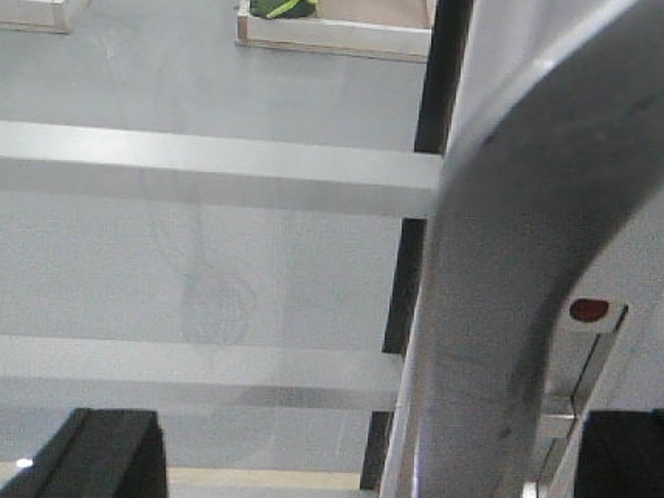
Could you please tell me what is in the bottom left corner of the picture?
It is a dark gripper finger.
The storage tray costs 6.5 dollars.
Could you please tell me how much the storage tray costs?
6.5 dollars
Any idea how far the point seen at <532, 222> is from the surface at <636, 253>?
8.4 cm
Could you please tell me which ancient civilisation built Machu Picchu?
Machu Picchu was built by the Inca in the fifteenth century.
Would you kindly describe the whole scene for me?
The view shows a pale grey surface crossed by light horizontal bars, with a large, smooth, curved grey object close to the camera on the right. Part of a shallow light-coloured tray holding something green and black shows at the top. Dark gripper fingers are visible at the bottom corners.
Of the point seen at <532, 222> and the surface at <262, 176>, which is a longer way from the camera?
the surface at <262, 176>
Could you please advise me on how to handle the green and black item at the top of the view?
Approach it slowly and grip it gently, since only part of it is visible and its firmness is unclear.
